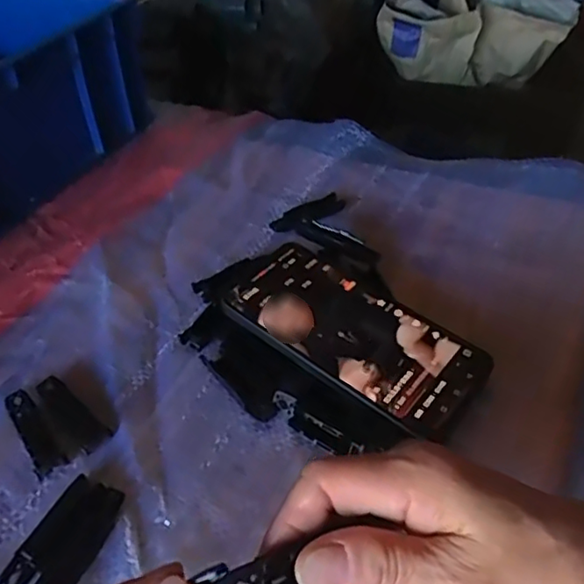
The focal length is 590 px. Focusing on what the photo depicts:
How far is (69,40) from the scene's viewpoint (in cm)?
50.3

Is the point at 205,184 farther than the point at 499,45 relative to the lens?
No

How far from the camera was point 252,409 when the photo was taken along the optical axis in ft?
1.175

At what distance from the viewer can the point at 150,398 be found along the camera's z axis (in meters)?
0.370

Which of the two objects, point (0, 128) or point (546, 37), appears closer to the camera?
point (0, 128)

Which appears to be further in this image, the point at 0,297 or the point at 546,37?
the point at 546,37

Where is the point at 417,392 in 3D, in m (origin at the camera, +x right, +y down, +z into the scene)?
(0.073, 0.058, 0.342)

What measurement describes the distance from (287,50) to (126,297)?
0.880 meters

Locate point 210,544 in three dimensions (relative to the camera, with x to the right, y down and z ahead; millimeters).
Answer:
(-42, 129, 304)

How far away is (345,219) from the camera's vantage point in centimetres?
50.3

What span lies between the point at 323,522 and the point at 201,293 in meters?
0.248

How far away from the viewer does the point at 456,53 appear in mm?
1032

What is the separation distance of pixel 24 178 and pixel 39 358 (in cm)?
18.9

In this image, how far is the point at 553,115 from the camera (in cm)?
104.7

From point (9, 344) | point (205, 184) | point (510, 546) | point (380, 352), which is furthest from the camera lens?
point (205, 184)

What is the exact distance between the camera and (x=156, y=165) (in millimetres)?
572

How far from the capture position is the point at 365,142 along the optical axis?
58.7 cm

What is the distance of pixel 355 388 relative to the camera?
1.125ft

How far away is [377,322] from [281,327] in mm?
62

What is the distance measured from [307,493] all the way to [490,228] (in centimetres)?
32.9

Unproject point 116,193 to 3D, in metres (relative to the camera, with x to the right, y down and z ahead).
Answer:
(-0.161, -0.090, 0.544)

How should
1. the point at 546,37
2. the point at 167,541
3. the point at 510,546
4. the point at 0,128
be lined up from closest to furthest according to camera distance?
the point at 510,546 < the point at 167,541 < the point at 0,128 < the point at 546,37

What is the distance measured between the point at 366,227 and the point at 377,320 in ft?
0.442
